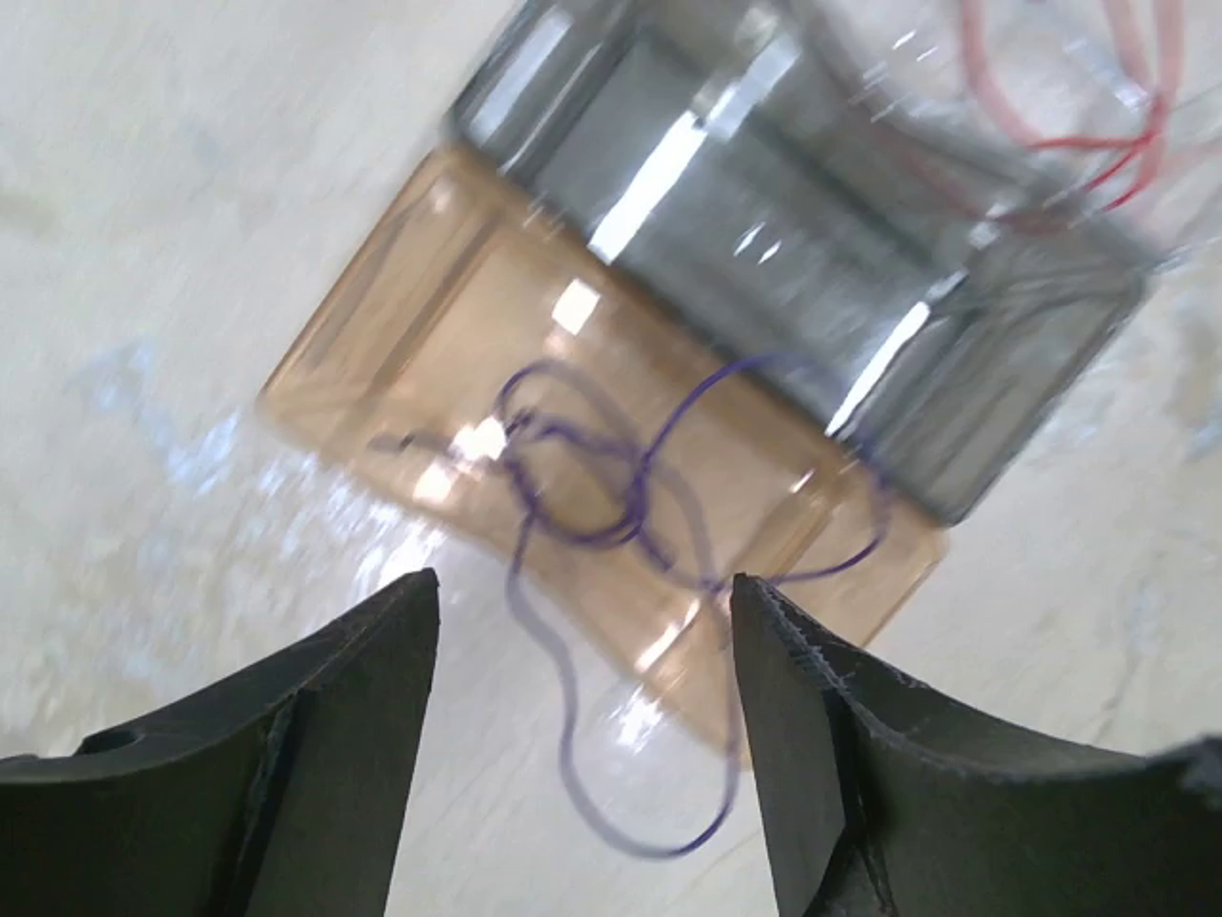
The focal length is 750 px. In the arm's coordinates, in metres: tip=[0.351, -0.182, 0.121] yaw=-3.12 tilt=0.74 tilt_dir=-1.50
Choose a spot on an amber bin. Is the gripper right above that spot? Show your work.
Amber bin: at (468, 287)
Where the gripper would land: (607, 505)
Offset right in the image: about -0.045 m
Offset up in the image: about 0.071 m
Image right, in the arm's axes = (cos(yaw), sin(yaw)) = (cos(-3.12), sin(-3.12)) = (-1.000, -0.022)
Image up, in the arm's axes = (-sin(yaw), cos(yaw)) = (0.022, -1.000)
Move = offset right * image right + offset up * image up = -0.045 * (-1.000, -0.022) + 0.071 * (0.022, -1.000) = (0.047, -0.070) m
Target = tip + move = (0.351, -0.182) + (0.047, -0.070) = (0.398, -0.252) m
Distance to move = sqrt(0.047^2 + (-0.070)^2) = 0.084 m
Lined up (within 0.02 m)? 0.084 >= 0.02, so no
